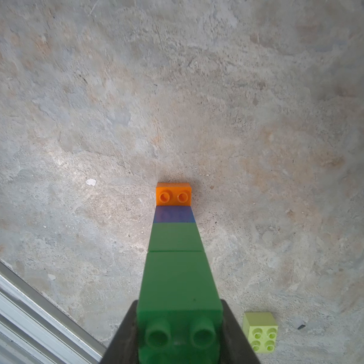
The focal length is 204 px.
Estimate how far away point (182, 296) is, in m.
0.079
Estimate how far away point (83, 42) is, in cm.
17.1
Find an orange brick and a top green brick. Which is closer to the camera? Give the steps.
Orange brick: pixel (174, 194), depth ≈ 18.5 cm
Top green brick: pixel (179, 280), depth ≈ 8.7 cm
Comparison: 8.7 < 18.5
Closer to the camera: top green brick
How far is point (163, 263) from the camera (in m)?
0.099
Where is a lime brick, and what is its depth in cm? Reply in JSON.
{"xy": [260, 331], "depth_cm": 22.2}
